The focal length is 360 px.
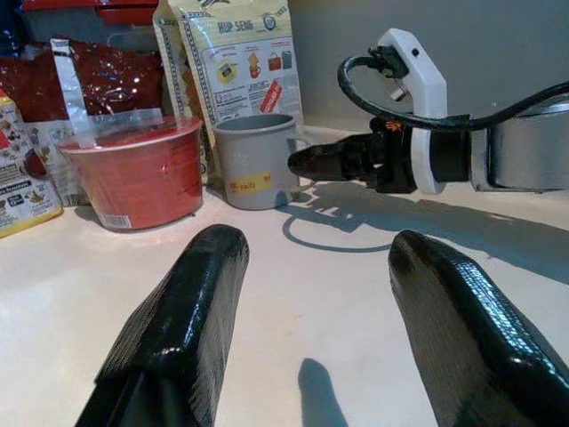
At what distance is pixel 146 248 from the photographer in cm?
30.9

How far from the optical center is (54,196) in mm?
383

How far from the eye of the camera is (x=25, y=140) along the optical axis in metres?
0.353

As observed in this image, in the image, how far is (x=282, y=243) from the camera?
29.3 centimetres

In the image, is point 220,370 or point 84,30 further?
point 84,30

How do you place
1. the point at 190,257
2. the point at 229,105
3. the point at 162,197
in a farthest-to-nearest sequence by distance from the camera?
the point at 229,105
the point at 162,197
the point at 190,257

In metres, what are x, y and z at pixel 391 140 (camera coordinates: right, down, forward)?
(0.073, -0.052, 0.256)

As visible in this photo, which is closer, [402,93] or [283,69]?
[402,93]

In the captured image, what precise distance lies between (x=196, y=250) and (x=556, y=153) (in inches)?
8.26

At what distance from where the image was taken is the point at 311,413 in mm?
154

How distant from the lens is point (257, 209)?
0.358 metres

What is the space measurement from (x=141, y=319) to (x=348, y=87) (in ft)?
0.551

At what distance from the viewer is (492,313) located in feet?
0.208

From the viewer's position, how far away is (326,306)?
21.6cm

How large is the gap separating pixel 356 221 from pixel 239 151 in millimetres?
123

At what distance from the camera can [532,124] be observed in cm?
20.1

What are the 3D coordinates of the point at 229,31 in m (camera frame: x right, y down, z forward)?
(-0.059, -0.186, 0.369)

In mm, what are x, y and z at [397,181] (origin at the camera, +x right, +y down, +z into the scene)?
(80, -24, 264)

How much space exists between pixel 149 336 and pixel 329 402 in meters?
0.122

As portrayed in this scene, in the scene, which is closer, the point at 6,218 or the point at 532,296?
the point at 532,296

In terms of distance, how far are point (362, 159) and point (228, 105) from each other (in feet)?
0.591

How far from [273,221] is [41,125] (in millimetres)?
262

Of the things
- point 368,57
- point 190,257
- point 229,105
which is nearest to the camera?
point 190,257
